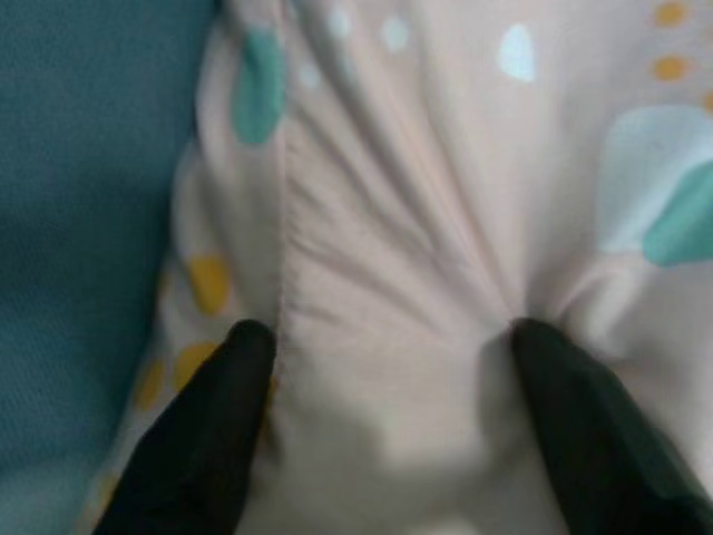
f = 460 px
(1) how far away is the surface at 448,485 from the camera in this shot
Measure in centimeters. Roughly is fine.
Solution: Somewhere near 9 centimeters.
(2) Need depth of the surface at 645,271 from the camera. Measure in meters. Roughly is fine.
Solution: Looks like 0.09 meters.
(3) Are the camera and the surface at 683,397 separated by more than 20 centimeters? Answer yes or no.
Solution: No
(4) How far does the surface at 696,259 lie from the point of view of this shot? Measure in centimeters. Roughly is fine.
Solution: Looks like 9 centimeters.
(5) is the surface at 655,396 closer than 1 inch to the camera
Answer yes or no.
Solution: No
